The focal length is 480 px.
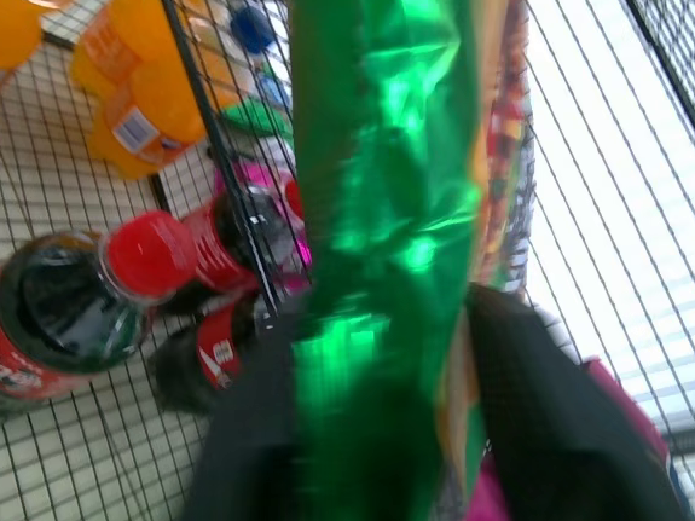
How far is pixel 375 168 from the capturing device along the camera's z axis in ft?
0.212

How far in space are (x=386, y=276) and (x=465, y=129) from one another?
0.94 inches

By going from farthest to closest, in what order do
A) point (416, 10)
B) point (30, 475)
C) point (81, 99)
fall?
1. point (81, 99)
2. point (30, 475)
3. point (416, 10)

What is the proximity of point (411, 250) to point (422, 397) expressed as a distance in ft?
0.069

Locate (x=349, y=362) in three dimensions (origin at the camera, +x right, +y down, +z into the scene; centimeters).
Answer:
(0.0, 1.4, 6.4)

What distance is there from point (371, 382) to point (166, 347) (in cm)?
26.3

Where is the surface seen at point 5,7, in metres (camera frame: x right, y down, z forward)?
(-0.158, -0.117, 0.215)

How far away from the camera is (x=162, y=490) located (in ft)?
0.970

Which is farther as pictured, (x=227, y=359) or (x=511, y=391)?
(x=227, y=359)

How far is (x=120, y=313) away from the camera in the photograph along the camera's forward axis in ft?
0.601

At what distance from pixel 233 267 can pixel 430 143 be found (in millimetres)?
231

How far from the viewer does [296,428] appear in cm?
6.1

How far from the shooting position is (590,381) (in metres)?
0.067

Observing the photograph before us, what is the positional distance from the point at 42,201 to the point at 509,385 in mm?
326

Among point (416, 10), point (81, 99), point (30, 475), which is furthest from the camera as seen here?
point (81, 99)

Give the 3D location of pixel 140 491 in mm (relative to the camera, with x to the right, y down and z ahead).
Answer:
(-123, 138, 284)

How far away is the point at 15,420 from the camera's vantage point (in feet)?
0.801

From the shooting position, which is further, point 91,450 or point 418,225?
point 91,450

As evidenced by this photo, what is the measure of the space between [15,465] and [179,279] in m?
0.153

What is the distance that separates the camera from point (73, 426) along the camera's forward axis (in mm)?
267

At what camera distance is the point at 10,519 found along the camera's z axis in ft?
0.748

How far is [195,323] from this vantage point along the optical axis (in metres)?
0.285

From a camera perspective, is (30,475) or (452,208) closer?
(452,208)
